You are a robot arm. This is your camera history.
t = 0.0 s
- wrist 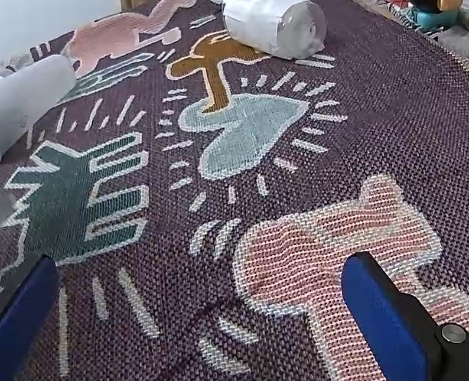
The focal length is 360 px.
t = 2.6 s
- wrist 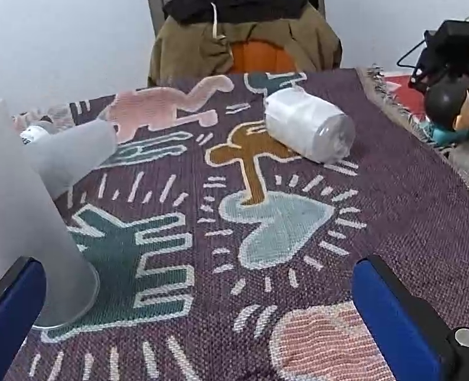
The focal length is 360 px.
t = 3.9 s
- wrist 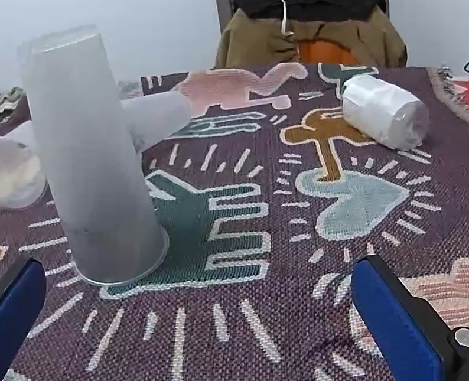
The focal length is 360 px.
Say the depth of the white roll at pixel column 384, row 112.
Looks like 14.6 inches.
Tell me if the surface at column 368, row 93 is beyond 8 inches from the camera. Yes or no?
yes
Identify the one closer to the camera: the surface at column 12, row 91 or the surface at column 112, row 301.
The surface at column 112, row 301, by the look of it.
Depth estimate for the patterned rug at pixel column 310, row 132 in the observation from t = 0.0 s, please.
Its depth is about 10.7 inches.
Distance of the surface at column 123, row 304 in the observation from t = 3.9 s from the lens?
Maybe 9.9 inches.
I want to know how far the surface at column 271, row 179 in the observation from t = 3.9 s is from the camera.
Close to 14.8 inches.
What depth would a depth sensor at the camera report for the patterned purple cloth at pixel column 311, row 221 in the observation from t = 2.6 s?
Maybe 13.4 inches.
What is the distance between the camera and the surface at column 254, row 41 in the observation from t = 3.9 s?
Roughly 42.6 inches.
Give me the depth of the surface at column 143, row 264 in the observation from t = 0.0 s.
It's roughly 8.4 inches from the lens.
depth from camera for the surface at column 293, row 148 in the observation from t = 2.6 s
Estimated at 17.1 inches.
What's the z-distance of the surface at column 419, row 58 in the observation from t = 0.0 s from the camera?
I'd say 11.7 inches.
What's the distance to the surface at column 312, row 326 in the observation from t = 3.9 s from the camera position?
The surface at column 312, row 326 in the observation from t = 3.9 s sits about 8.8 inches away.
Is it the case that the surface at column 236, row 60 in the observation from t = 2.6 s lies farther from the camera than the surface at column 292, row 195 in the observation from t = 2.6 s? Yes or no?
yes
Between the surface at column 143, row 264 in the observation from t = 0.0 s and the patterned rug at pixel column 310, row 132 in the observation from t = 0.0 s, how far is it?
6.1 inches
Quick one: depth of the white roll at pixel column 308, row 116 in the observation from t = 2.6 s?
I'd estimate 15.4 inches.
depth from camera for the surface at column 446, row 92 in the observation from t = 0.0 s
Approximately 10.2 inches.
